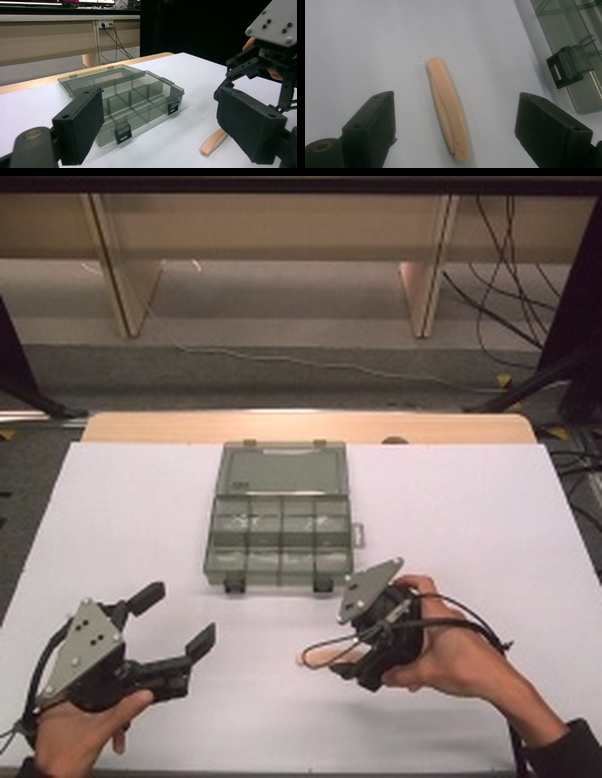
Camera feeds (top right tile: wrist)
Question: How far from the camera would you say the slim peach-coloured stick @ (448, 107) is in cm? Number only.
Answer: 15.0

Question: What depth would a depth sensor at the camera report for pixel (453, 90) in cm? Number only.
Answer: 15.6

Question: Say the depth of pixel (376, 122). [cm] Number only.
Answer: 7.1

